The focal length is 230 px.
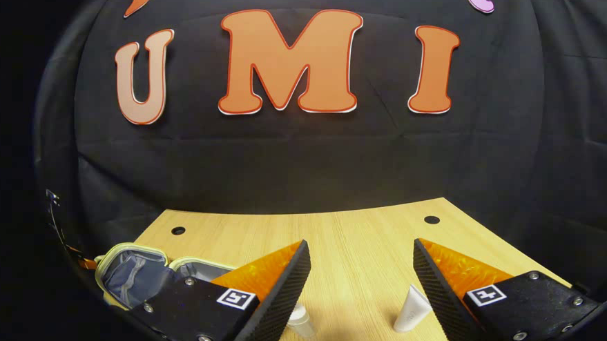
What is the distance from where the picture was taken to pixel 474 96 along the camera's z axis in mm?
522

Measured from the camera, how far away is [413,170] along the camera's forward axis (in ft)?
2.11

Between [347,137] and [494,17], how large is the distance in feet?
2.52

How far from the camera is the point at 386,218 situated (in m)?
0.65

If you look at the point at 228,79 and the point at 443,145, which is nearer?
the point at 228,79

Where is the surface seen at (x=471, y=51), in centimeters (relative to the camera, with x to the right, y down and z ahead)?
(51.4, -42.6, 44.9)

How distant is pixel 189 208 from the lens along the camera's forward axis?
70.1 cm

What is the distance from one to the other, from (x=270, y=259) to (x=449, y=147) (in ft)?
2.31

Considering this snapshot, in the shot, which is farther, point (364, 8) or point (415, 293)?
point (364, 8)

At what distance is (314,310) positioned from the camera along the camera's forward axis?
1.180ft

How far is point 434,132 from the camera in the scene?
1.895 ft

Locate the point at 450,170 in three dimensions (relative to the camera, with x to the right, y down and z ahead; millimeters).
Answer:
(510, 11, 654)

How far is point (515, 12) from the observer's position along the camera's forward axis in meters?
0.30

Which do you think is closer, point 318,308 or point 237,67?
point 318,308

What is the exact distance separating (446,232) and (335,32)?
691 mm

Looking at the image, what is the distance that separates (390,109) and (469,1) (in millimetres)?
549

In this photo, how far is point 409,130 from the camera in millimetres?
571

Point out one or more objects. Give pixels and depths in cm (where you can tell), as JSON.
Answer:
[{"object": "wooden table", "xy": [354, 237], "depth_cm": 58.9}, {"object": "white tube", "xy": [410, 310], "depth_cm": 23.3}, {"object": "small pale bottle", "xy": [302, 320]}]
